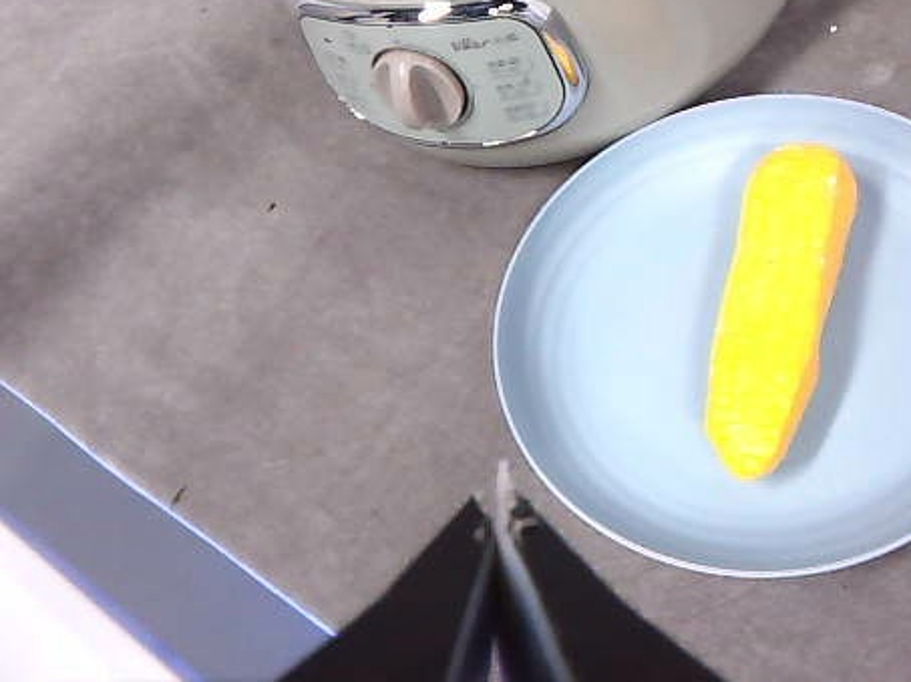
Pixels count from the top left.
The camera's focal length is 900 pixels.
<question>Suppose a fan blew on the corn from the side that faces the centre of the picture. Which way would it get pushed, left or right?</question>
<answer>right</answer>
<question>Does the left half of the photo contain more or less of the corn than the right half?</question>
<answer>less</answer>
